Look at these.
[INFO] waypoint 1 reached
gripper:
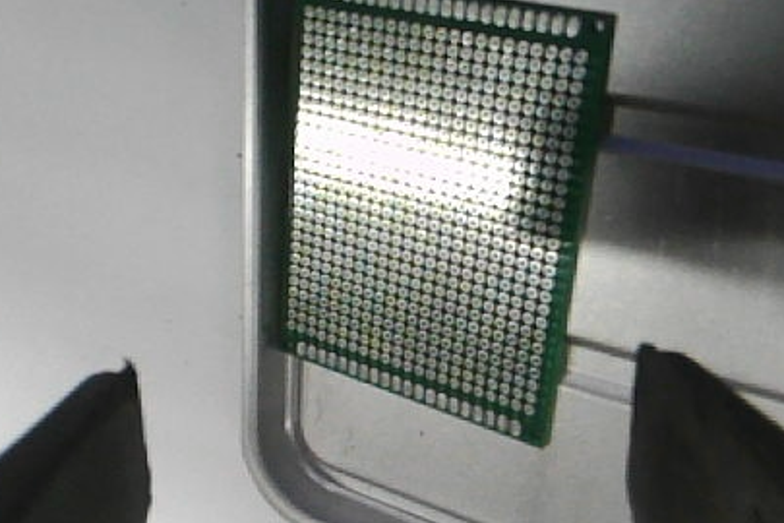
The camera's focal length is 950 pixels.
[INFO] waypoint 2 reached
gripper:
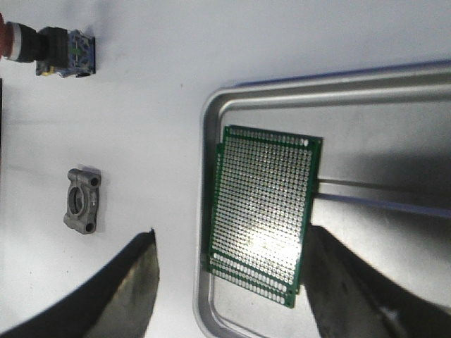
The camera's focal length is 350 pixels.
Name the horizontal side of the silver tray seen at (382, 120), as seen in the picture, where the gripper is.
left
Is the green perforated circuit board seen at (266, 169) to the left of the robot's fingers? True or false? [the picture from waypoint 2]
false
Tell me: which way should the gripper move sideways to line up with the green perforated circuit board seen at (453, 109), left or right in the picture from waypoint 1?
right
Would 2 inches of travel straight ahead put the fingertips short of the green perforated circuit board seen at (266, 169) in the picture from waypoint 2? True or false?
true
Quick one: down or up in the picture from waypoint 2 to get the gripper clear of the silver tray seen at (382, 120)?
down
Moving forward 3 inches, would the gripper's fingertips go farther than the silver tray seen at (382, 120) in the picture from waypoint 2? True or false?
true
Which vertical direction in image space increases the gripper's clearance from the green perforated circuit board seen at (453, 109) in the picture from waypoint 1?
down
